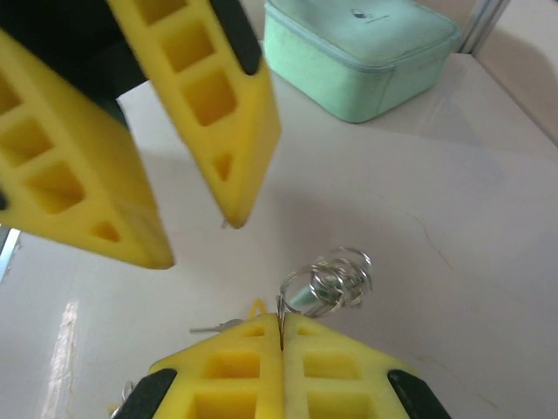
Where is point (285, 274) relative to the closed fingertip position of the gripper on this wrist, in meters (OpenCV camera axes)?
(0.006, 0.028, 0.232)

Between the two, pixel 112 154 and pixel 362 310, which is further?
pixel 362 310

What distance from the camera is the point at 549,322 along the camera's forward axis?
13.04 inches

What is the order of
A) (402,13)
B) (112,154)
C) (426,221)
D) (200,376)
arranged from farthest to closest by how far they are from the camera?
(402,13)
(426,221)
(112,154)
(200,376)

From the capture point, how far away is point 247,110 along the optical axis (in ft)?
0.26

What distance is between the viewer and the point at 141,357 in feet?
0.87

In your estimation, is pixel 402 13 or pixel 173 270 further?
pixel 402 13

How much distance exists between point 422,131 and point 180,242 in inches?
14.93

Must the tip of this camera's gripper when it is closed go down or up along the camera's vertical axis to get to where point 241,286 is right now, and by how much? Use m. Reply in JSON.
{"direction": "down", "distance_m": 0.037}

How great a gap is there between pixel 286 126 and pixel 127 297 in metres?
0.29

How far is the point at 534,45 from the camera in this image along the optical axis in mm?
597

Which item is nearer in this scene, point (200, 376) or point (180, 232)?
point (200, 376)

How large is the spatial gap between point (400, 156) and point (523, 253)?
181mm

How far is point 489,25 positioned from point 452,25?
23.1 cm

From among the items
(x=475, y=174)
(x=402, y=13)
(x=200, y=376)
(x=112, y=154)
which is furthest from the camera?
(x=402, y=13)

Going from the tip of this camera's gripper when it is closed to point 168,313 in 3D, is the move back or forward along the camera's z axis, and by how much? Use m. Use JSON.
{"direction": "forward", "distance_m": 0.194}

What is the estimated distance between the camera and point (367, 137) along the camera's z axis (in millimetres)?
474

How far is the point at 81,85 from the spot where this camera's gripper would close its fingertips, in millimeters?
94

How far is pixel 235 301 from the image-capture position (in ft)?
0.99

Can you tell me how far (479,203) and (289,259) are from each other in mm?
260

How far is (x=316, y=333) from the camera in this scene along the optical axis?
0.08 metres

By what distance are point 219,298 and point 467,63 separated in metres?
0.66

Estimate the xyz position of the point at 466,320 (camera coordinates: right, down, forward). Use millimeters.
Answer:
(179, 105, 321)

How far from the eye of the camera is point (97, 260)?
0.31 metres

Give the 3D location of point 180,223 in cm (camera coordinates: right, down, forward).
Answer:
(-9.8, 1.5, 34.5)

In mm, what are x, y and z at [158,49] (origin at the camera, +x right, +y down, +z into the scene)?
(-26, -35, 74)

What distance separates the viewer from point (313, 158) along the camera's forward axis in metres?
0.43
